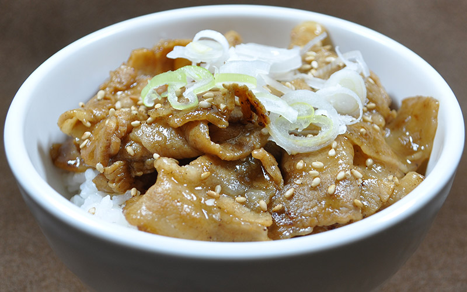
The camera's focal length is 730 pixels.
Quick sanity check: the marinated meat slice located at (205, 201) more than 4 in out from the camera? True or false?

True.

Quick sanity check: the bowl rim more than 5 in out from the camera? True or false?

True.

Quick sanity check: the spot at (352, 207) more than 20 in out from the camera? True or false?

False.

